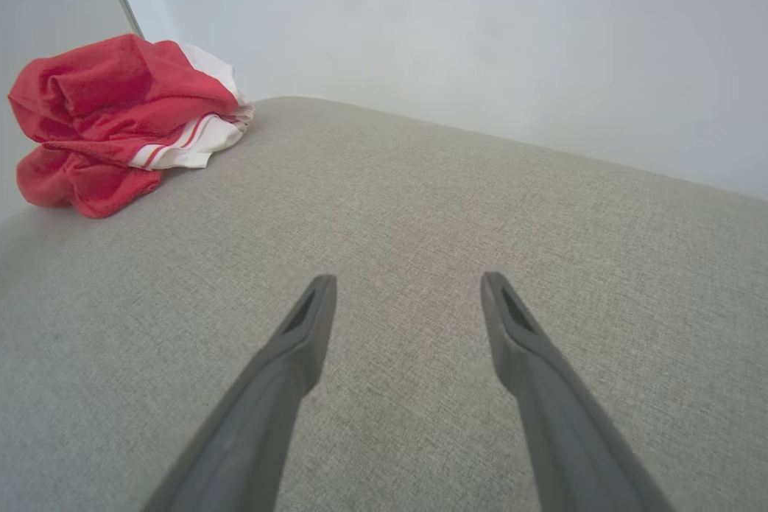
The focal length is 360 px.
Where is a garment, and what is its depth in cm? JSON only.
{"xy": [110, 107], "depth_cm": 34.6}
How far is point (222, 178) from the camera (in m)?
0.337
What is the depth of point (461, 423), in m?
0.164
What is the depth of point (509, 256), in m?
0.234
